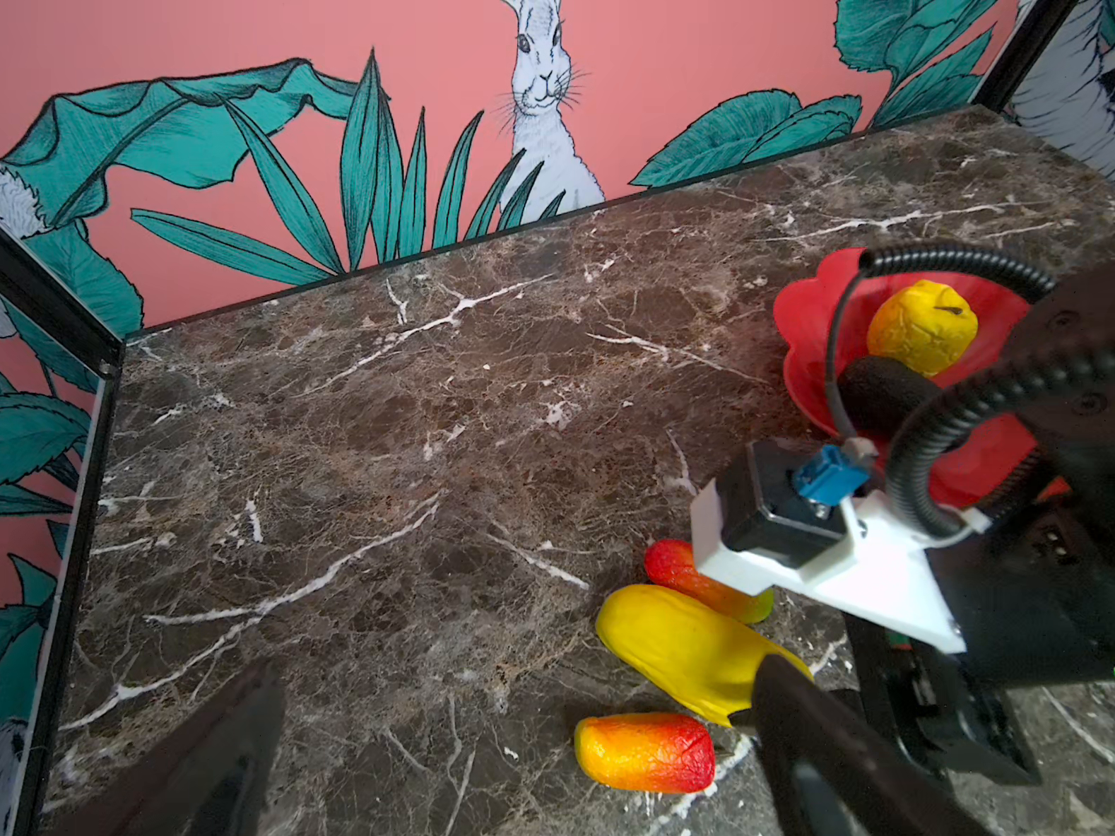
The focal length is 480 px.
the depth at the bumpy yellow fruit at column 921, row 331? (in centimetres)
36.6 centimetres
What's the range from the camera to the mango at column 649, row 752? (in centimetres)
26.8 centimetres
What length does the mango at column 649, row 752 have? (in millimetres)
78 millimetres
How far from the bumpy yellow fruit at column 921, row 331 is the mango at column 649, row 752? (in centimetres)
34.9 centimetres
